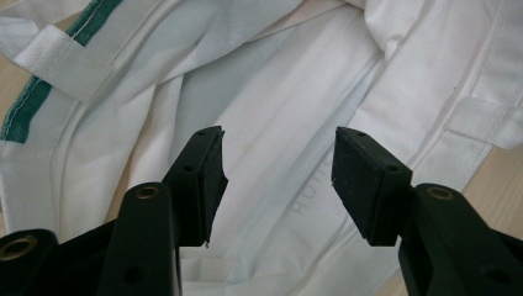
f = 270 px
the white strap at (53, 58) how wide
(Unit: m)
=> 0.023 meters
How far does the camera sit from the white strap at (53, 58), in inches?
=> 4.8 inches
